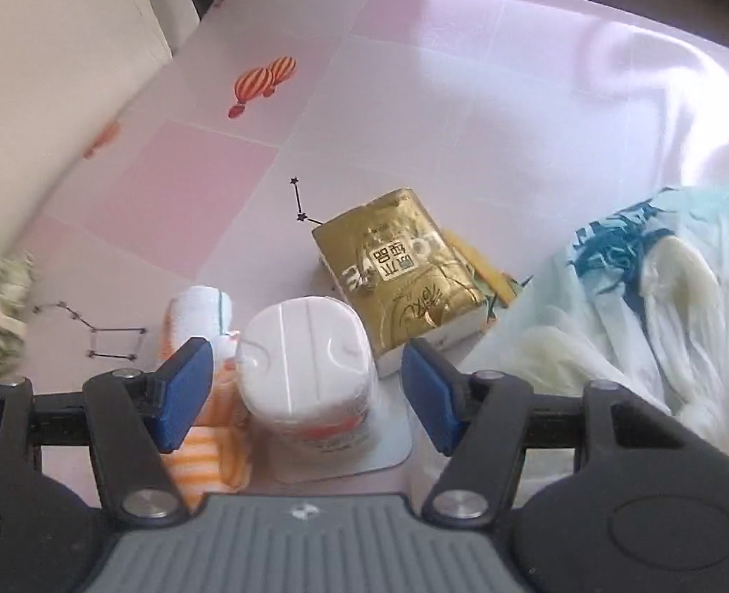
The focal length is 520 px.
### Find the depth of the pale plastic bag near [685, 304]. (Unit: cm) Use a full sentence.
The camera sees the pale plastic bag near [685, 304] at a depth of 16.5 centimetres.

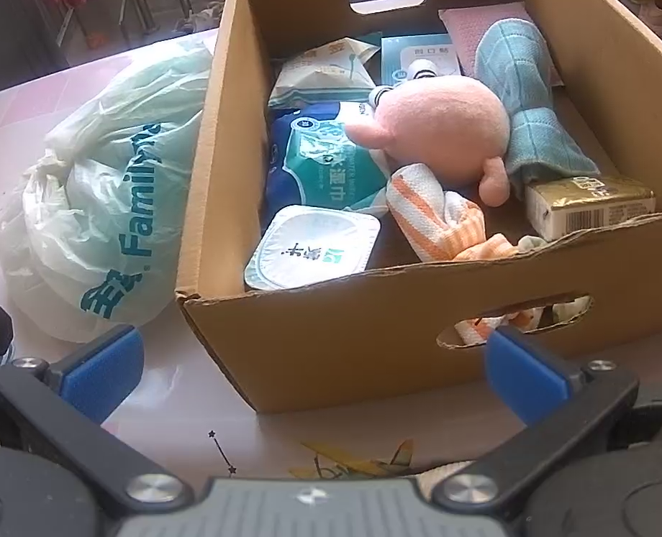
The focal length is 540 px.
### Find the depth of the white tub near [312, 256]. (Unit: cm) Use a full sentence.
The camera sees the white tub near [312, 256] at a depth of 29.6 centimetres.

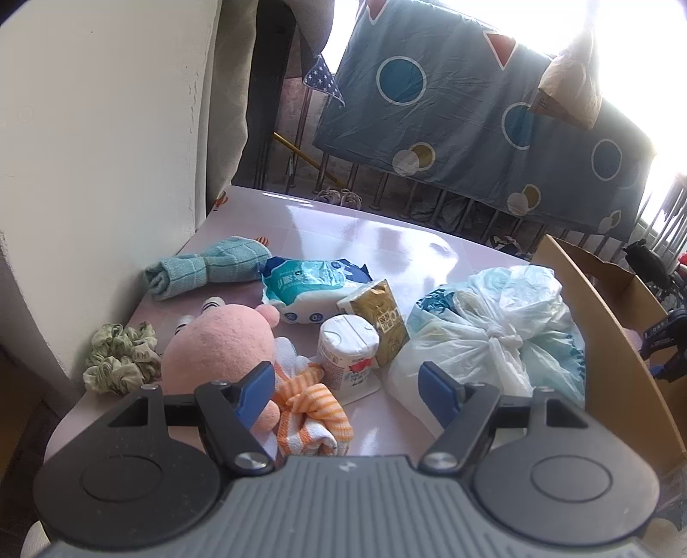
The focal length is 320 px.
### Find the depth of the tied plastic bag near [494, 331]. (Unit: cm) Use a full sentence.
The camera sees the tied plastic bag near [494, 331] at a depth of 27.1 centimetres.

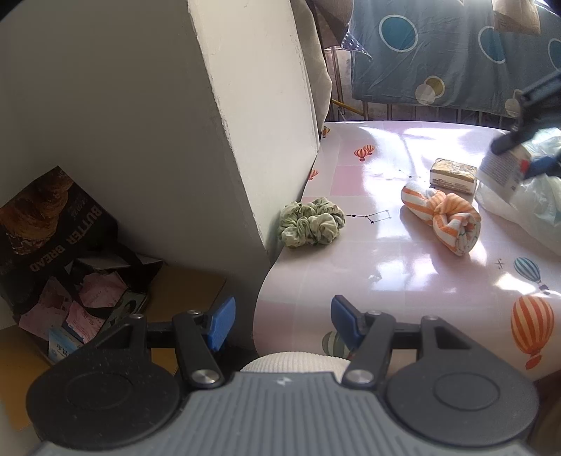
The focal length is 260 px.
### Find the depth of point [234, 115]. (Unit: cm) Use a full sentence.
The camera sees point [234, 115] at a depth of 24.4 centimetres.

